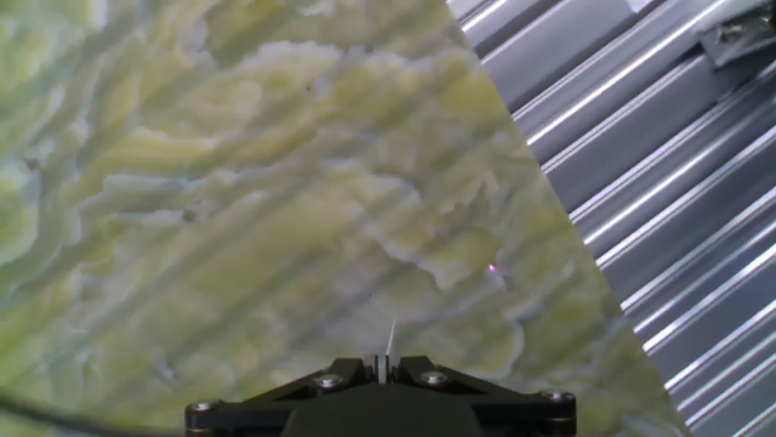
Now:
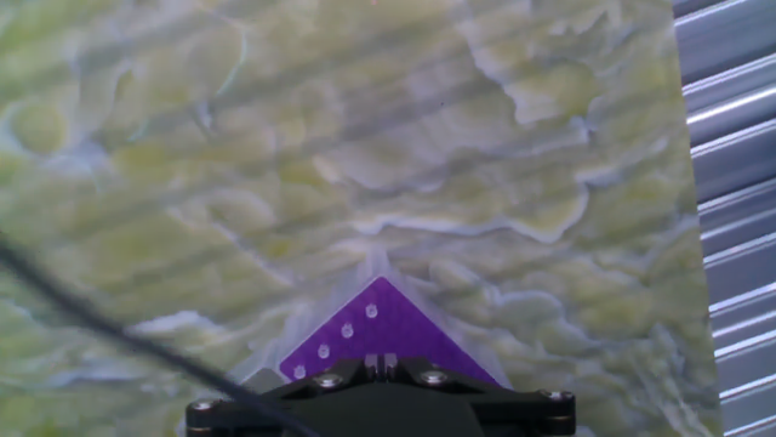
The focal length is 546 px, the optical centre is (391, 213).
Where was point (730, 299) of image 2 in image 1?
[681, 373]
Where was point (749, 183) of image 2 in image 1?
[659, 274]
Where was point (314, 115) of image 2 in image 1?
[261, 339]
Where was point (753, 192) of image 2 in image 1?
[665, 280]
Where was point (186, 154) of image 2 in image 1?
[155, 407]
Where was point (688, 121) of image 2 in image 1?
[585, 242]
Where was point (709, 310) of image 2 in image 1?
[666, 387]
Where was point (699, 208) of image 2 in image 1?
[622, 306]
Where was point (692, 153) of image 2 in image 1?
[600, 265]
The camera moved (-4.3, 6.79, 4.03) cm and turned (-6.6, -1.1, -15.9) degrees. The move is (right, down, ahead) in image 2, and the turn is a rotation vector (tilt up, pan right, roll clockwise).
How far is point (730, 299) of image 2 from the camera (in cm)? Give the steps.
Same point in image 1: (681, 373)
Lens distortion: small
With the camera's turn undone = (681, 373) rotated by (6.6, 1.1, 15.9) degrees = (639, 381)
Shift in x = 639 - 730 = -91 px
Pixels from centre = 639 - 391 = 248 px
Depth = (focal length * move right - pixels from centre * move ahead) / shift = (546 * (-4.3) - 248 * 4.03) / (-91) = (-2347.8 - 999.44) / (-91) = -3347.24 / (-91) = 36.8 cm
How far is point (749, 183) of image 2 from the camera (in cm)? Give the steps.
Same point in image 1: (659, 274)
Lens distortion: small
With the camera's turn undone = (659, 274) rotated by (6.6, 1.1, 15.9) degrees = (650, 284)
Shift in y = 284 - 183 = 101 px
Pixels from centre = 284 - 213 = 71 px
Depth = (focal length * move down - pixels from centre * move ahead) / shift = (546 * 6.79 - 71 * 4.03) / 101 = (3707.34 - 286.13) / 101 = 3421.21 / 101 = 33.9 cm
